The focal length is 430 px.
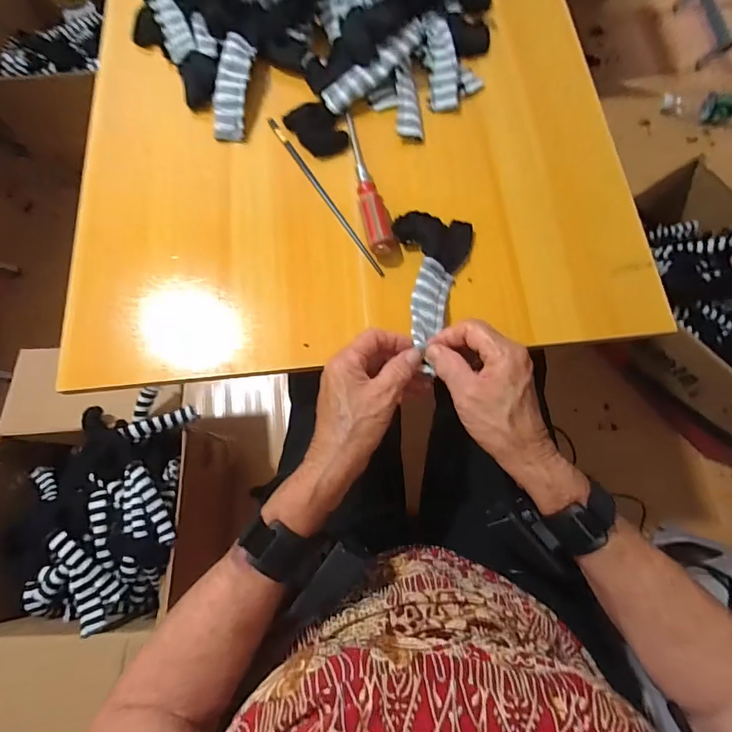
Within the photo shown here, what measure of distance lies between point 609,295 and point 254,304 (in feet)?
1.162

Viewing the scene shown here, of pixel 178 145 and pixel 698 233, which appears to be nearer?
pixel 178 145

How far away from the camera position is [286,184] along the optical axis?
47.4cm

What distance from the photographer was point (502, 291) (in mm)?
426

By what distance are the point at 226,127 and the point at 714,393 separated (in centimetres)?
85.3

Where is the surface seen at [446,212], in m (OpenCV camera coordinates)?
(0.088, -0.169, 0.464)

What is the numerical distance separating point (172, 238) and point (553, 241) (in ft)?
1.320

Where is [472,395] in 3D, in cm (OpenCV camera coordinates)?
(7.8, 2.1, 31.3)

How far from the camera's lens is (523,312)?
1.377ft

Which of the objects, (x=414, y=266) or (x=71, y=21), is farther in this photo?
(x=71, y=21)

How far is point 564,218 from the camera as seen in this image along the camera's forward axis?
1.467 feet

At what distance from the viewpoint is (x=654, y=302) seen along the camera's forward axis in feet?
1.350

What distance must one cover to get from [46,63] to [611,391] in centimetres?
136.7

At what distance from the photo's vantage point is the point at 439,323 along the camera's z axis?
0.397 metres

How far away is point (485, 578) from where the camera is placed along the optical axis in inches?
14.64

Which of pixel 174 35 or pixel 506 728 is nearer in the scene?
pixel 506 728

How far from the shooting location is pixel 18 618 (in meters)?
0.633

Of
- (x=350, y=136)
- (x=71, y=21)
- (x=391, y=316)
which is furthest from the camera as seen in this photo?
(x=71, y=21)

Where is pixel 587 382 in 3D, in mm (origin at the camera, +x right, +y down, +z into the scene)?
(467, 34, 893)

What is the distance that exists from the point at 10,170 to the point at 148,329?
3.866 feet

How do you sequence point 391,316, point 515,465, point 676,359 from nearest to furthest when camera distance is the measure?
point 515,465, point 391,316, point 676,359

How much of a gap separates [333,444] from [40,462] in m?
0.689

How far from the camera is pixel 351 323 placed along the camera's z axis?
427mm
